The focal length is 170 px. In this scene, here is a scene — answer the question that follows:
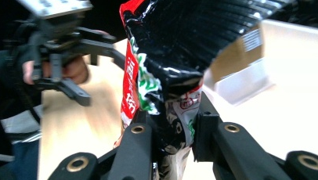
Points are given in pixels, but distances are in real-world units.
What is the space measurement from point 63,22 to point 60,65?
0.208 ft

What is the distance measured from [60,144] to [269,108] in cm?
32.6

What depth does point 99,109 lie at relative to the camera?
32.3cm

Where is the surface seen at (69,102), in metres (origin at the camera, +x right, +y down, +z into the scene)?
(-0.187, 0.027, 0.359)

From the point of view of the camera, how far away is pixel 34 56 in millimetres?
231

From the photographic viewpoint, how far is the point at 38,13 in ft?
0.713

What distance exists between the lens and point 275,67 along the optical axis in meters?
0.257

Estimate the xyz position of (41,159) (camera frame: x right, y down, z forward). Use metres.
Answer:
(-0.178, 0.106, 0.260)

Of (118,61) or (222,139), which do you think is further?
(118,61)

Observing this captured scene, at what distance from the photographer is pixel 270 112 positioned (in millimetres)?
240

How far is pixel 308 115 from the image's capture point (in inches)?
8.82

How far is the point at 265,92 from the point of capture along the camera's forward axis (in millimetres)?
270

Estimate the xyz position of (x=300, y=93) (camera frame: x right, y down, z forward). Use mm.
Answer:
(212, 5, 250)

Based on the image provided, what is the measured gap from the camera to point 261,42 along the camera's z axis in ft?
0.827

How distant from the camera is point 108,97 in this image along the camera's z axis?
34.7cm

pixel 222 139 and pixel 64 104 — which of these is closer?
pixel 222 139

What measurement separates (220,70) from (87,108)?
25.1 cm

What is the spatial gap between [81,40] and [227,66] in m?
0.226

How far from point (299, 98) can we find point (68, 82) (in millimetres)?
327

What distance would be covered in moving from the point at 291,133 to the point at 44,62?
1.134 ft

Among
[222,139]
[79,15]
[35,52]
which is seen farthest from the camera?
[79,15]

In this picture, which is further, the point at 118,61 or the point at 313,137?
the point at 118,61

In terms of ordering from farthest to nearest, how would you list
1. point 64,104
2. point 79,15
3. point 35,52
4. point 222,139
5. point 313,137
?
point 64,104, point 79,15, point 35,52, point 313,137, point 222,139
